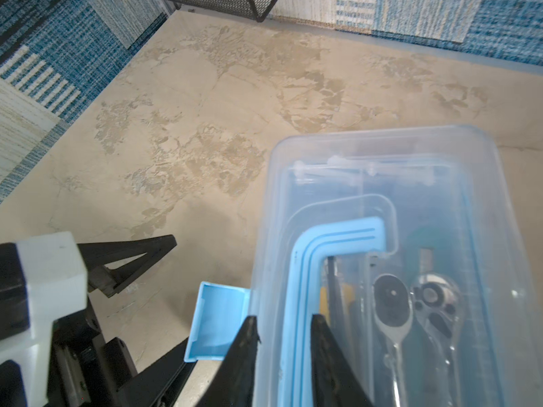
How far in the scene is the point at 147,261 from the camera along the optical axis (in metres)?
0.23

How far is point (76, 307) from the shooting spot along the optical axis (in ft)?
0.40

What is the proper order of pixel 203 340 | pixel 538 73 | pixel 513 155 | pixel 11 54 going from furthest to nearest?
pixel 11 54 > pixel 538 73 > pixel 513 155 > pixel 203 340

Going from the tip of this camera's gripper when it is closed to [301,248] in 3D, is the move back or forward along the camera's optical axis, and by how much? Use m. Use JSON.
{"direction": "forward", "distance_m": 0.039}

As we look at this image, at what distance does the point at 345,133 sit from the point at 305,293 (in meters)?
0.23

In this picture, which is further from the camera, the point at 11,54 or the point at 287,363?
the point at 11,54

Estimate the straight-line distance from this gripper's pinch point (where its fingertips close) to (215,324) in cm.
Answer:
9.3

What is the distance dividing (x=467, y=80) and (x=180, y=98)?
43.9 cm

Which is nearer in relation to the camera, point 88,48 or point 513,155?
point 513,155

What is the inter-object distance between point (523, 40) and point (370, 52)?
184 mm

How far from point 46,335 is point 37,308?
19 millimetres

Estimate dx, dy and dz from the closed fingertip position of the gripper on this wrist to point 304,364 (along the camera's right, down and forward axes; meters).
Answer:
(0.012, 0.026, 0.020)

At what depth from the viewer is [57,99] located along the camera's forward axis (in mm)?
507

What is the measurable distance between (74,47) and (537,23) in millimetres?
770

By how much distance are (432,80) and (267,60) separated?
255 mm

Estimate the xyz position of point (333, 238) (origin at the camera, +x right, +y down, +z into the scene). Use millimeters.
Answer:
(36, 19, 131)

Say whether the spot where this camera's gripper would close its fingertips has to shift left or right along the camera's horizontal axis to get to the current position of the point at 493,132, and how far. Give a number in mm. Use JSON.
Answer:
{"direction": "right", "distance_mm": 248}

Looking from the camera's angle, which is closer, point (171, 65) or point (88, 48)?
point (171, 65)

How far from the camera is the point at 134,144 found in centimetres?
40.9

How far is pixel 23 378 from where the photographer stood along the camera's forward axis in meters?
0.13

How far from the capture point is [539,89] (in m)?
0.25

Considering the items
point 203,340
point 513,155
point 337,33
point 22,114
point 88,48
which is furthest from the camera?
point 88,48

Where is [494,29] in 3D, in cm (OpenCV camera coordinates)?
(29.1, -21.3, 28.0)

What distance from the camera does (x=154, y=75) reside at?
0.47 meters

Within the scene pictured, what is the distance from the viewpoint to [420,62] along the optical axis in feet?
1.00

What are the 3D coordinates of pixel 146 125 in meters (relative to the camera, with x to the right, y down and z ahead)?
(-0.220, -0.130, 0.419)

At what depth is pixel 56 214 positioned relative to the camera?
39.8 cm
